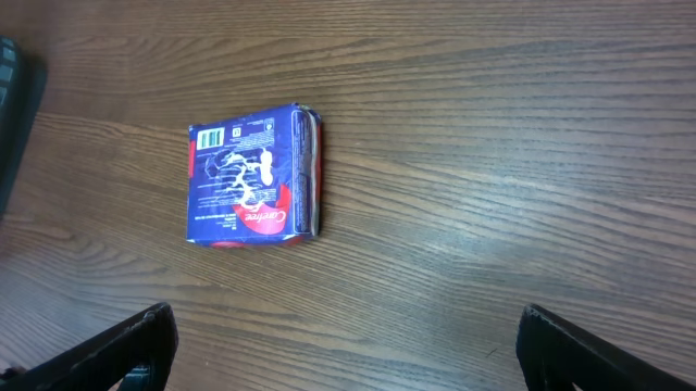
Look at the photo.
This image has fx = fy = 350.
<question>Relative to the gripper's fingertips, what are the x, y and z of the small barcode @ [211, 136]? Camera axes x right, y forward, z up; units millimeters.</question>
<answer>(-127, 241, 90)</answer>
